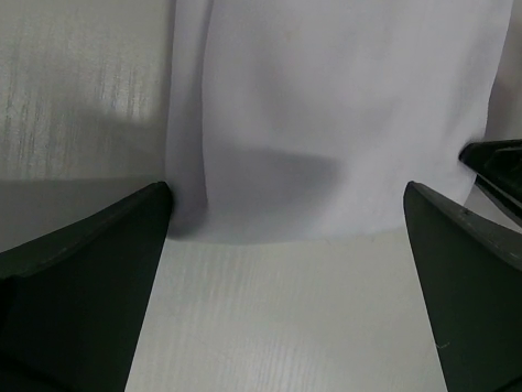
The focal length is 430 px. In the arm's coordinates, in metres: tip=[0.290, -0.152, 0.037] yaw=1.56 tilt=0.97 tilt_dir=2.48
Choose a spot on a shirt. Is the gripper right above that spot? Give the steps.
Shirt: at (341, 60)
Spot straight below the gripper: (241, 184)
Error right in the image: about 0.053 m
Error up in the image: about 0.048 m
Image right, in the arm's axes = (cos(yaw), sin(yaw)) = (cos(1.56), sin(1.56)) = (0.011, 1.000)
Image up, in the arm's axes = (-sin(yaw), cos(yaw)) = (-1.000, 0.011)
Move = error right * image right + error up * image up = 0.053 * (0.011, 1.000) + 0.048 * (-1.000, 0.011) = (-0.047, 0.054) m
New position = tip + move = (0.290, -0.152) + (-0.047, 0.054) = (0.243, -0.098) m
Distance to move = sqrt((-0.047)^2 + 0.054^2) = 0.072 m
Lined up (within 0.02 m)? 0.072 >= 0.02, so no
